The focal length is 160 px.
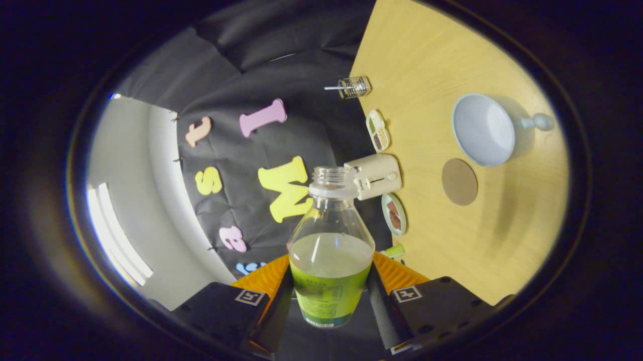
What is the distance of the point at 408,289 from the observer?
2.52 inches

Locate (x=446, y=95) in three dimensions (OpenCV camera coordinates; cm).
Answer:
(23.0, -19.5, 19.4)

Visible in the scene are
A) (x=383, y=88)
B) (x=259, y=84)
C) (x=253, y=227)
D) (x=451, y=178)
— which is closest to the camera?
(x=451, y=178)

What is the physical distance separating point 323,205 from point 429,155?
1.297ft

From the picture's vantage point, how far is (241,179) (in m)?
0.823

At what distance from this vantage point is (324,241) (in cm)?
9.7

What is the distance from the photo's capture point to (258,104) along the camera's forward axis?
722 mm

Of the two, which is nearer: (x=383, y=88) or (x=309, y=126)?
(x=383, y=88)

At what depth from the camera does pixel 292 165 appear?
0.807 metres

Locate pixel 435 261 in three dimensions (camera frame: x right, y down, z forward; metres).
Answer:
(0.373, 0.304, 0.391)

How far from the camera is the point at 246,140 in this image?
0.779 metres

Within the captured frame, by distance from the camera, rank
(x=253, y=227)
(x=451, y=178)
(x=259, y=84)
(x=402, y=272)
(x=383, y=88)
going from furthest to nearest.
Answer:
1. (x=253, y=227)
2. (x=259, y=84)
3. (x=383, y=88)
4. (x=451, y=178)
5. (x=402, y=272)

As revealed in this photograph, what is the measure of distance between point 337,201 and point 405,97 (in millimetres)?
440

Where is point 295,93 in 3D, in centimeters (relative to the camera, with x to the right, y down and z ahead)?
(-16.1, -53.5, 69.8)

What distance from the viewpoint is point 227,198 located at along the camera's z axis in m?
0.848

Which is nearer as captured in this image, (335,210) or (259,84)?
(335,210)

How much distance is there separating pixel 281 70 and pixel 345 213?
3.135 feet

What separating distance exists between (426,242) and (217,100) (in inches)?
54.49

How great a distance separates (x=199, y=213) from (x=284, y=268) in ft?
3.947

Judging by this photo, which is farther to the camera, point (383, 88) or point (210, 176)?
point (210, 176)

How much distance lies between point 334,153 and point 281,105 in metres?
0.412

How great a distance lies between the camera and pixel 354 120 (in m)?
0.718

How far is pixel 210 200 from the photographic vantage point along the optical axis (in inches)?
33.78
